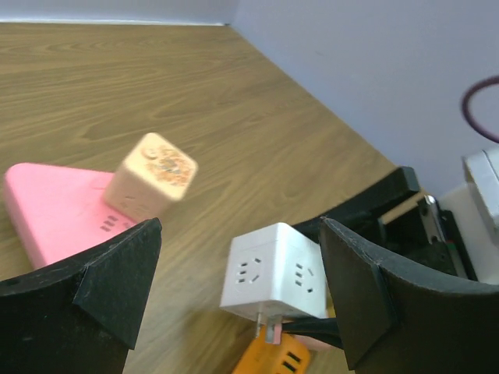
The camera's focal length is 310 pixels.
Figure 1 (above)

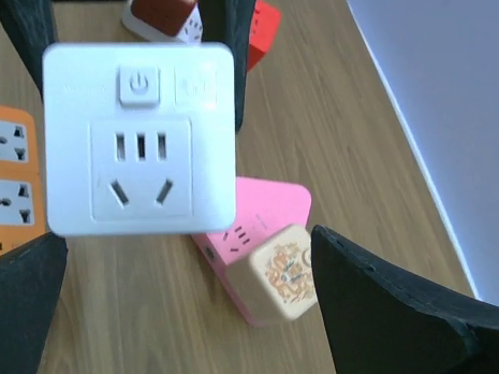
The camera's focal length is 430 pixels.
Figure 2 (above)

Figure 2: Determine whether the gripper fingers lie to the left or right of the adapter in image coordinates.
right
